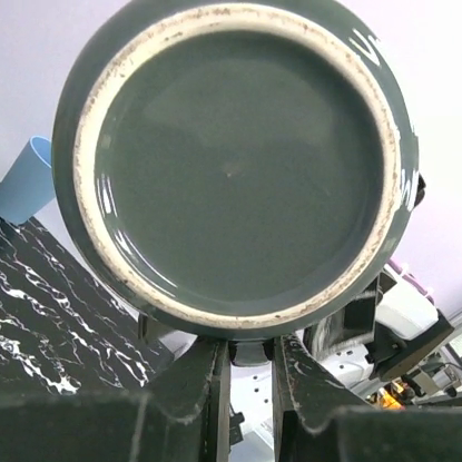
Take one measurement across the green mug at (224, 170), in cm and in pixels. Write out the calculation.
Physical size ≈ 8.1 cm
Endpoints: (53, 170), (418, 170)
Size in pixels = 418 - 53 = 365 px
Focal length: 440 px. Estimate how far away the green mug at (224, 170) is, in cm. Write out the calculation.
Distance from the camera = focal length × physical size / size in pixels = 440 × 8.1 / 365 = 9.8 cm
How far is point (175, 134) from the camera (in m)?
0.092
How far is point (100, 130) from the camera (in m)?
0.090
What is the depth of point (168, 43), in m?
0.085
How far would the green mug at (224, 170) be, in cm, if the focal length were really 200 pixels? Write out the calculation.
Distance from the camera = focal length × physical size / size in pixels = 200 × 8.1 / 365 = 4.4 cm
